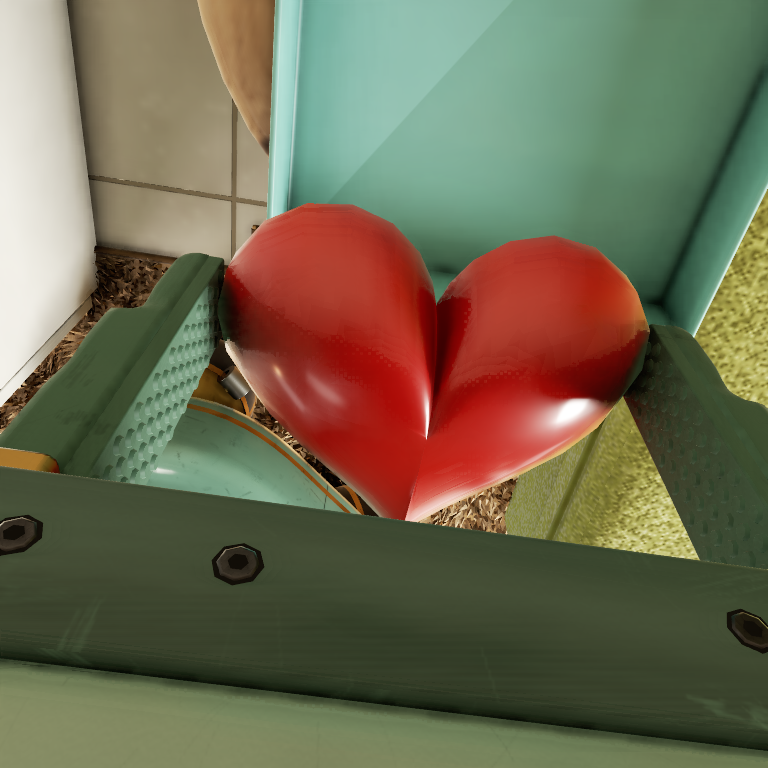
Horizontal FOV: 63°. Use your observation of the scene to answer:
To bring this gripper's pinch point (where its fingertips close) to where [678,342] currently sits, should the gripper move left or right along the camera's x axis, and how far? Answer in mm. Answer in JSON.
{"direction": "right", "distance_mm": 54}

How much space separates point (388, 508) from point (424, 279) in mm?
57

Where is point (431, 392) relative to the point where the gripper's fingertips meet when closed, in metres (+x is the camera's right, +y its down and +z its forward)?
(-0.002, 0.016, -0.020)

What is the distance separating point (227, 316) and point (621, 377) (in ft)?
0.288

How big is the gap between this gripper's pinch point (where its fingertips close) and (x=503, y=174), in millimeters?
166

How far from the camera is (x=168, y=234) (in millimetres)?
792

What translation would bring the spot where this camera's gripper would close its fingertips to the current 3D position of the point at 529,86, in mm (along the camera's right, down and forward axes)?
(50, -113, 117)

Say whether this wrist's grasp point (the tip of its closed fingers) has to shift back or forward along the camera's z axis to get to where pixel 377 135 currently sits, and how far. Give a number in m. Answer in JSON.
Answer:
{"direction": "forward", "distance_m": 0.131}

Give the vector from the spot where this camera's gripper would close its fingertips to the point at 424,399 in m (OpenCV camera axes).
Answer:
(-0.003, 0.017, -0.020)

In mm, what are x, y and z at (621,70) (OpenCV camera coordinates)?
(99, -131, 263)

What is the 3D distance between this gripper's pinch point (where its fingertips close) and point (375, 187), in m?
0.165

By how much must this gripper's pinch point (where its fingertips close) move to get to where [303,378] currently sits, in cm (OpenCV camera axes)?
(-2.8, 1.3, -2.0)

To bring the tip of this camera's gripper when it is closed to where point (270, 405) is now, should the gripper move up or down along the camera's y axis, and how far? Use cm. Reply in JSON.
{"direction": "down", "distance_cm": 1.9}

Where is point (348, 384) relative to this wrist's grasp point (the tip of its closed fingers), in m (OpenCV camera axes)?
(-0.019, 0.014, -0.022)

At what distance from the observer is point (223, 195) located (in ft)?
2.498

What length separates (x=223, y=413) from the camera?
71.0cm

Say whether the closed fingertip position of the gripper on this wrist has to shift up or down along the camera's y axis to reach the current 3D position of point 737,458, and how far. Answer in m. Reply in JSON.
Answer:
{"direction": "down", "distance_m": 0.027}

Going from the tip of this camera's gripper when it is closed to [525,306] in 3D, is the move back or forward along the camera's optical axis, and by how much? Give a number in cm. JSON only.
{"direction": "back", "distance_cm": 2.4}

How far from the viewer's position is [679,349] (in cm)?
13.9
